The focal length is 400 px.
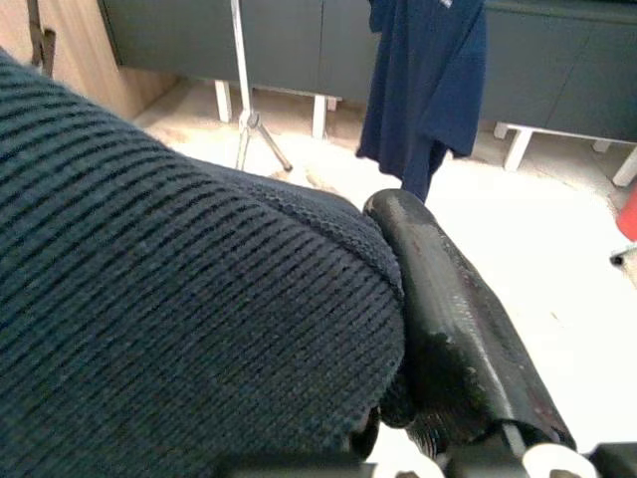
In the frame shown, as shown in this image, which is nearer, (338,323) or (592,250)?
(338,323)

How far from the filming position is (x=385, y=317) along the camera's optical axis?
62 millimetres

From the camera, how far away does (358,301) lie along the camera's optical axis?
61 millimetres

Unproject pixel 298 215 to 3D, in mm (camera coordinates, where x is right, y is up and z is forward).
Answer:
(-4, 3, 62)

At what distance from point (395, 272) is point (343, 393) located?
20mm

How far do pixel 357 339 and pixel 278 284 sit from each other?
14 millimetres

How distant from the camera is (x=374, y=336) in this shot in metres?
0.061

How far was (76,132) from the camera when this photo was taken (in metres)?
0.061

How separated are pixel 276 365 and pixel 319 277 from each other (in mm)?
15

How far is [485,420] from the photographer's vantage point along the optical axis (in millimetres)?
70

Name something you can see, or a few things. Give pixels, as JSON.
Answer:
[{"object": "knit fabric", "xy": [178, 320]}]

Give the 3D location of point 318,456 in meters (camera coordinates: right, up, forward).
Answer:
(0.000, -0.030, 0.055)

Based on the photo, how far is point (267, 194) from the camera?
6.5cm

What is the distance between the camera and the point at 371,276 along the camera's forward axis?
63mm

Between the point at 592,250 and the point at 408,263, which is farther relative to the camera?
the point at 592,250

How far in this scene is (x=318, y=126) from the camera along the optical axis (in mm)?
1393
